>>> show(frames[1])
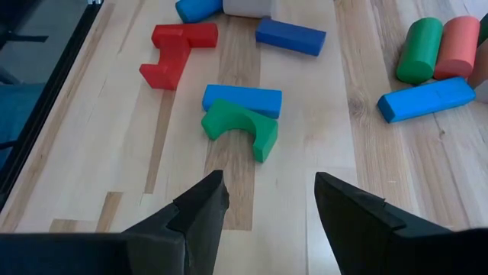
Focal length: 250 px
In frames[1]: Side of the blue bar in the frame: right.
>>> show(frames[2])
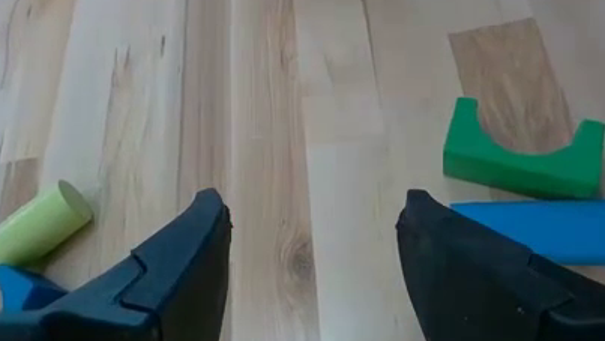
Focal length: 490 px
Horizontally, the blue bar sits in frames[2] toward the right.
